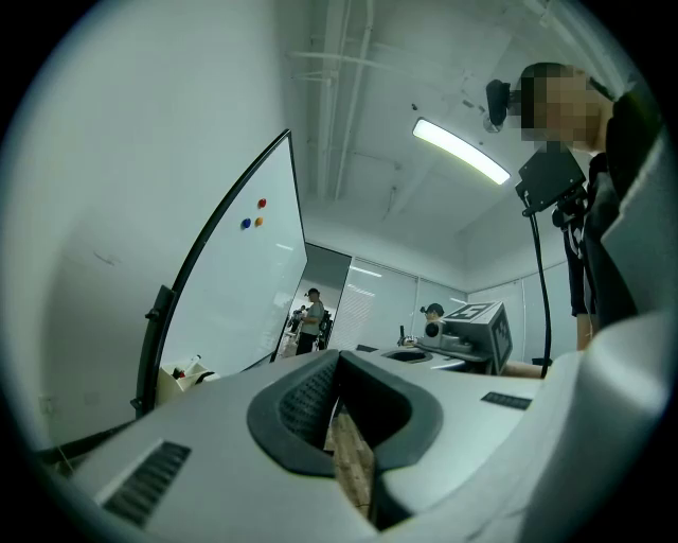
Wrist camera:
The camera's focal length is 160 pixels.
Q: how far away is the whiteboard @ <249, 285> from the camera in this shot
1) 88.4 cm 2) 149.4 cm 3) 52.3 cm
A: 3) 52.3 cm
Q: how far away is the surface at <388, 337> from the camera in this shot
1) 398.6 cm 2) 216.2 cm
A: 2) 216.2 cm
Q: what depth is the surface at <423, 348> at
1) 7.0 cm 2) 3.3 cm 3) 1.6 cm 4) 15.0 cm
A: 4) 15.0 cm
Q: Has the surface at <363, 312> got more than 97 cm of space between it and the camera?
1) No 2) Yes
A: 2) Yes
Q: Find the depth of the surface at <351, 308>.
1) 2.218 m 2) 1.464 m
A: 1) 2.218 m
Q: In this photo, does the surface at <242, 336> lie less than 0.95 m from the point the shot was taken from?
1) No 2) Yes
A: 2) Yes
